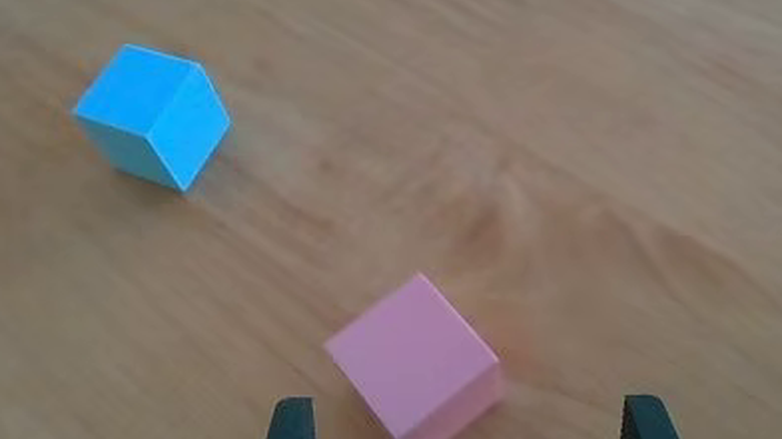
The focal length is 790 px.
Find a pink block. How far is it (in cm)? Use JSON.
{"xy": [425, 374], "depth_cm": 18.3}
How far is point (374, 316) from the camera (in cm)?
19.2
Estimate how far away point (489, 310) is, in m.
0.222
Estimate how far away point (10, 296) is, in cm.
24.2
